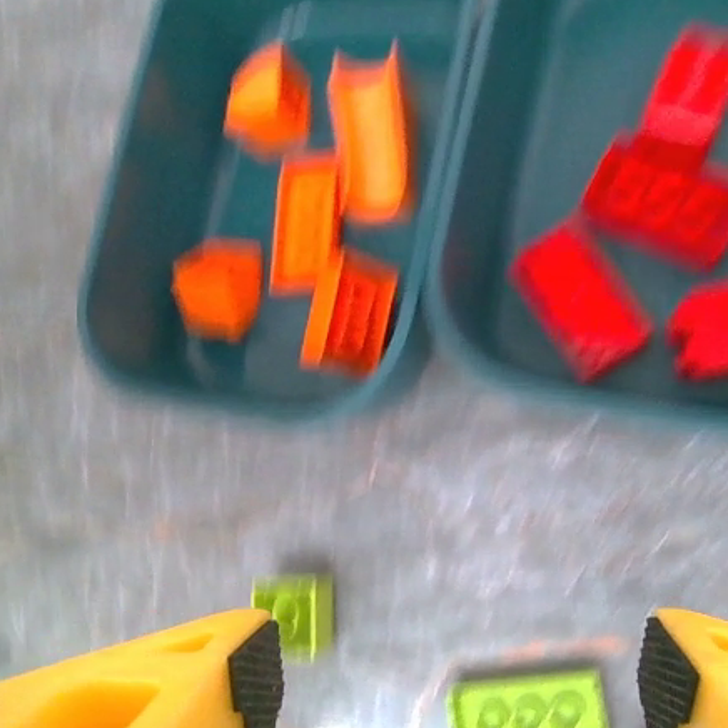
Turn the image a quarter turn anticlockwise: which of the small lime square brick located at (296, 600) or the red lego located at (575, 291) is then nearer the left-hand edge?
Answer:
the red lego
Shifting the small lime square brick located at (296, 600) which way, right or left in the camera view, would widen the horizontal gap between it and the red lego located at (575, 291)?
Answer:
left
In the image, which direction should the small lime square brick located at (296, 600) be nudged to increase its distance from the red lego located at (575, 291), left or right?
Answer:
left
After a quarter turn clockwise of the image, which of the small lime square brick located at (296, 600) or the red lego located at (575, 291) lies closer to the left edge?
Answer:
the small lime square brick
